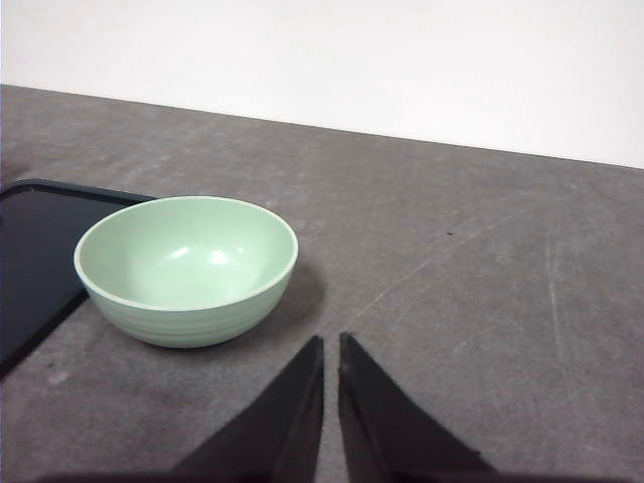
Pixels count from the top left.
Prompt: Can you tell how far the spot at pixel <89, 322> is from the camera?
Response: 0.304m

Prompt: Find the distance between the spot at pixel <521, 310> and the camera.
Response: 0.360m

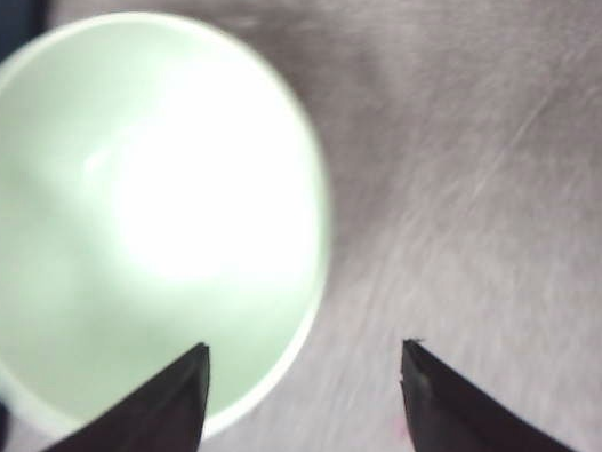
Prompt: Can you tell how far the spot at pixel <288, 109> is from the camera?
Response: 0.152m

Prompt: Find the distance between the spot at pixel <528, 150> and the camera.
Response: 0.192m

